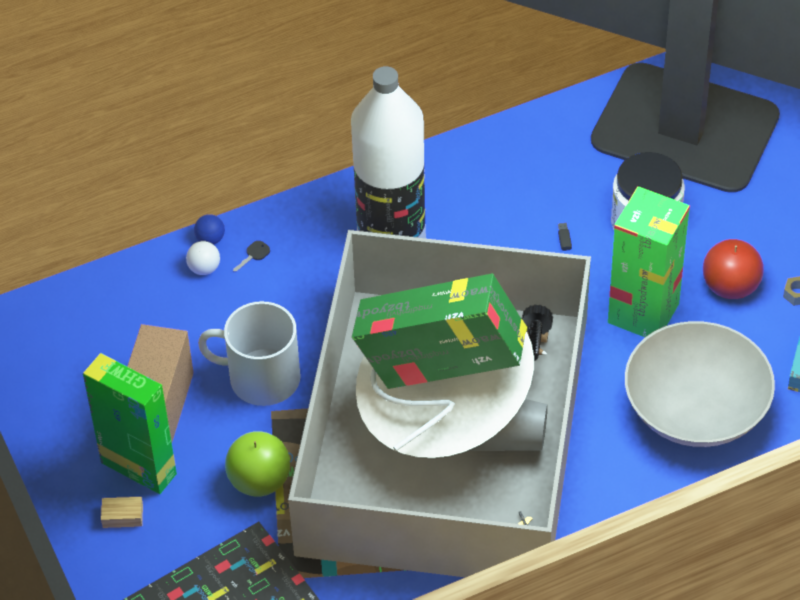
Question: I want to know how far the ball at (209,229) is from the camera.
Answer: It's roughly 3.20 meters from the lens.

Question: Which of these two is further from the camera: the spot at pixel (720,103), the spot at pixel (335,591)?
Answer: the spot at pixel (720,103)

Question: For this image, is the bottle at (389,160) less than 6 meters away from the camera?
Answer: Yes.

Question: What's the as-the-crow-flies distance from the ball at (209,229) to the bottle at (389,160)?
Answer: I get 0.29 meters.

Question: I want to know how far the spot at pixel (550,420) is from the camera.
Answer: I'd estimate 3.05 meters.

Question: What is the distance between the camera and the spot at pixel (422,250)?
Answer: Its depth is about 3.09 meters.

